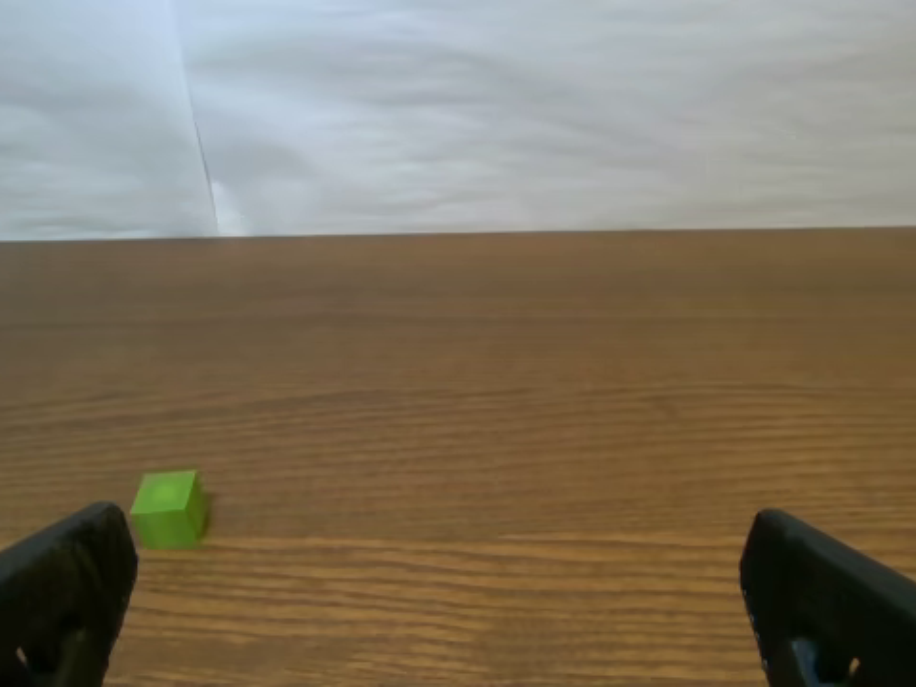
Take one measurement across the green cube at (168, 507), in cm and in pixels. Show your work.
Real size ≈ 3.6 cm
Edge pixels: (166, 474), (172, 548)
Size in the image = √((172 − 166)² + (548 − 474)²) = 74 px
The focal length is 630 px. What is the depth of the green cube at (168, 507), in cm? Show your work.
Distance = focal length × real size / size in the image = 630 × 3.6 / 74 = 30.6 cm
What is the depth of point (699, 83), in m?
0.55
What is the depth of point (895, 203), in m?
0.61
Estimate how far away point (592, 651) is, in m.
0.26
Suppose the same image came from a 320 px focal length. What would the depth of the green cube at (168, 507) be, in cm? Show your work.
Distance = focal length × real size / size in the image = 320 × 3.6 / 74 = 15.6 cm
